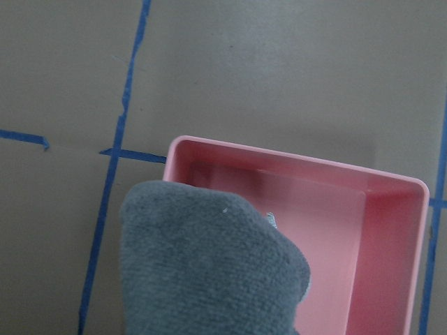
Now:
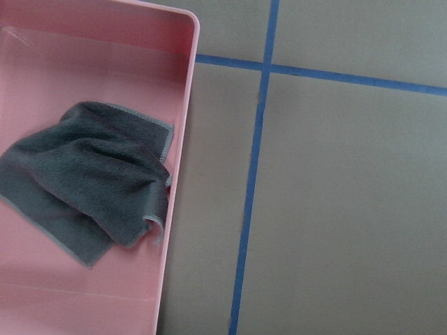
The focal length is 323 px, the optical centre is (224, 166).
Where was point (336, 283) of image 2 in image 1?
out of view
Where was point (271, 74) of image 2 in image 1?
[442, 209]
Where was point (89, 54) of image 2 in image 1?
[272, 187]
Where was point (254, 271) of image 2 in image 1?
out of view
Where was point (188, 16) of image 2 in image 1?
[417, 184]
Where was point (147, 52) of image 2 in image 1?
[326, 187]
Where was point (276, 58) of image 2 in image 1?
out of view
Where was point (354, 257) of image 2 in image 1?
out of view
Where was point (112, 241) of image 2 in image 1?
out of view
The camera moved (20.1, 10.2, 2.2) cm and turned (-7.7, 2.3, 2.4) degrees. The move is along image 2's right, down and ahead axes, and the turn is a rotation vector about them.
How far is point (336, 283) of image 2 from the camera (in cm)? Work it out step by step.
In image 1: out of view, so can't triangulate
Depth by eye ≈ 41.4 cm
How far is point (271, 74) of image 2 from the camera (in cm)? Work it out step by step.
In image 1: (442, 209)
Lens distortion: small
Without the rotation = (442, 209) rotated by (7.7, -2.3, -2.4) degrees = (423, 156)
Parallax in x = 423 − 271 = 152 px
Pixels from centre = 423 − 224 = 199 px
Depth = (focal length × move right − pixels from centre × move ahead) / parallax = (323 × 20.1 − 199 × 2.2) / 152 = (6492.3 − 437.8) / 152 = 6054.5 / 152 = 39.8 cm
